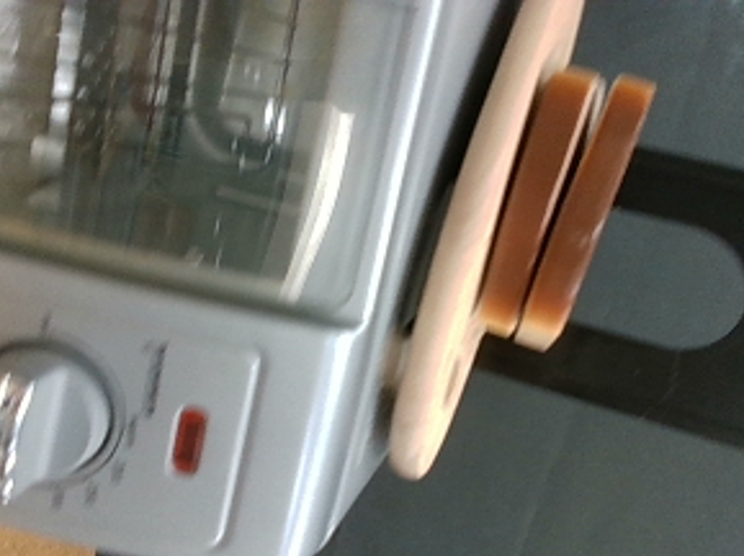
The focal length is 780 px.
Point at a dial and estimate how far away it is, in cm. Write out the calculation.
Pixel: (37, 402)
Endpoints: (32, 342), (46, 483)
Apparent span = √((46 − 32)² + (483 − 342)²) = 142 px
Real span ≈ 3.6 cm
Depth = focal length × real span / apparent span = 780 × 3.6 / 142 = 19.8 cm
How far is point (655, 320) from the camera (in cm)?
50.3
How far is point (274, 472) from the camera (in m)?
0.209
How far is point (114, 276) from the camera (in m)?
0.199
